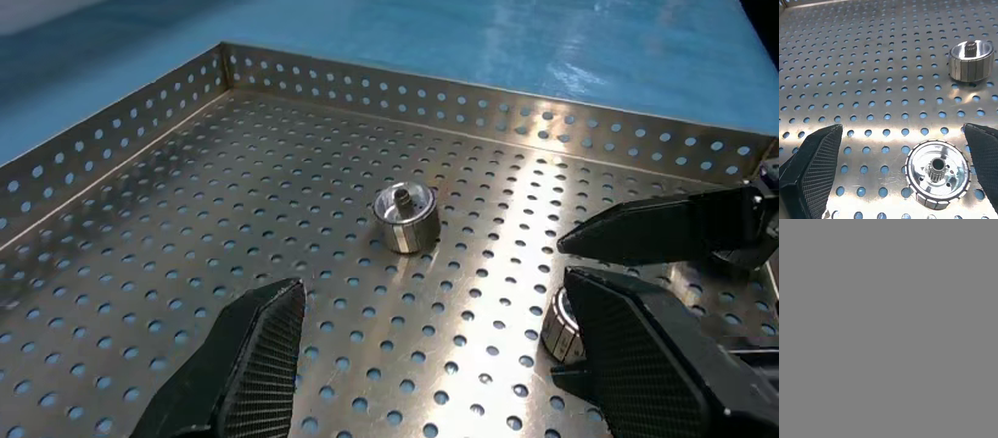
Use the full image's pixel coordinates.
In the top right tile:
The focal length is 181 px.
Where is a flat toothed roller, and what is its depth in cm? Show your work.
Pixel: (937, 172)
Edges: (910, 187), (965, 159)
Size in pixels = √((965 - 910)² + (187 - 159)²) = 62 px
Actual size ≈ 3.8 cm
Distance = focal length × actual size / size in pixels = 181 × 3.8 / 62 = 11.1 cm
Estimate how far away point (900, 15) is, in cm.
26.7
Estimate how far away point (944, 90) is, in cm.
17.2
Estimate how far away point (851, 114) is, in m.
0.171
